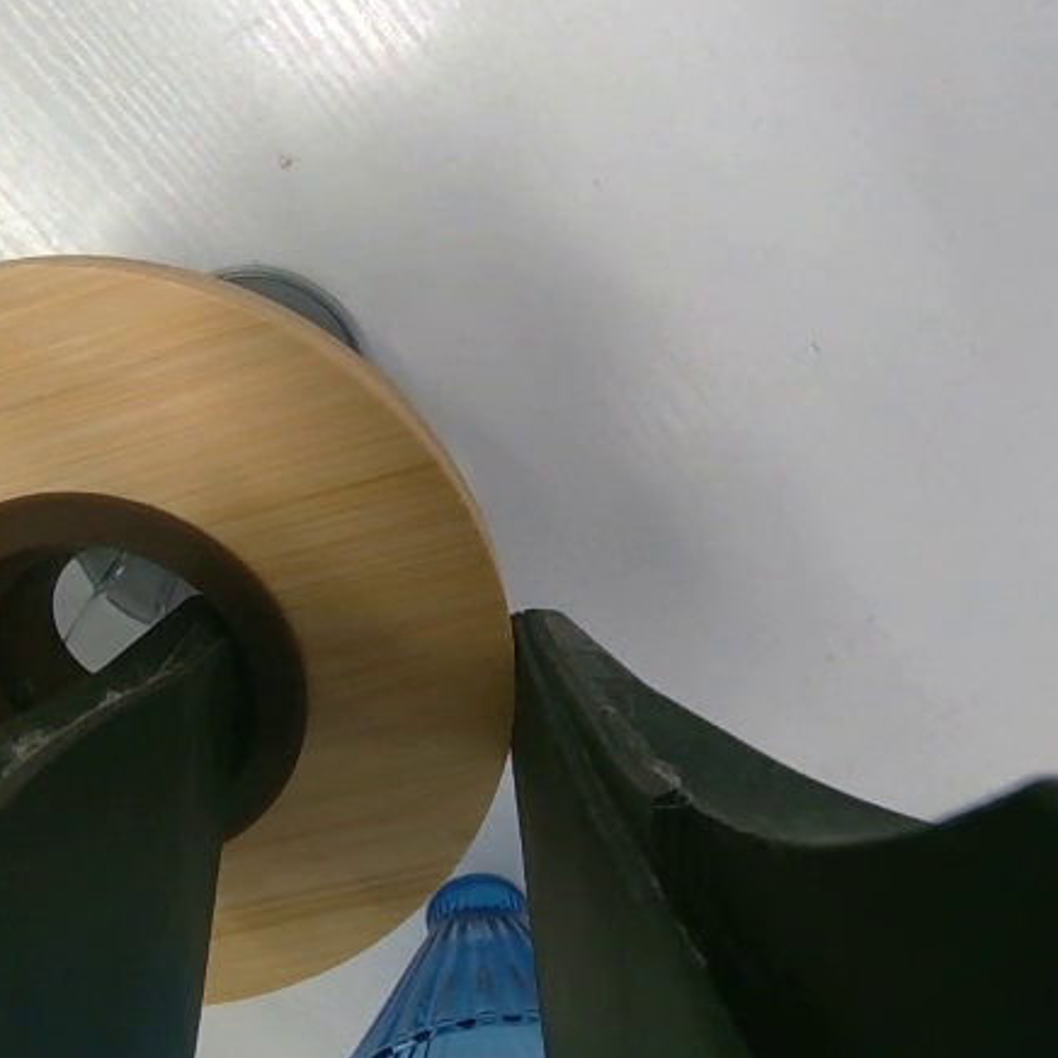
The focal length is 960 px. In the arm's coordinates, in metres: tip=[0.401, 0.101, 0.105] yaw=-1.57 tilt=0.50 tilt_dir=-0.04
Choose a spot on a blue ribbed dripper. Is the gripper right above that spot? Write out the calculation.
Blue ribbed dripper: pixel (459, 1017)
Spot straight below the gripper: (375, 613)
Error right in the picture ≈ 0.017 m
Error up in the picture ≈ -0.106 m
Picture right, in the arm's axes = (cos(yaw), sin(yaw)) = (cos(-1.57), sin(-1.57)) = (0.001, -1.000)
Picture up, in the arm's axes = (-sin(yaw), cos(yaw)) = (1.000, 0.001)
Move = error right × picture right + error up × picture up = 0.017 × (0.001, -1.000) + (-0.106) × (1.000, 0.001) = (-0.106, -0.017) m
New position = tip + move = (0.401, 0.101) + (-0.106, -0.017) = (0.295, 0.084) m
Length of the move = √((-0.106)² + (-0.017)²) = 0.107 m
Lined up (within 0.02 m)? 0.107 ≥ 0.02, so no
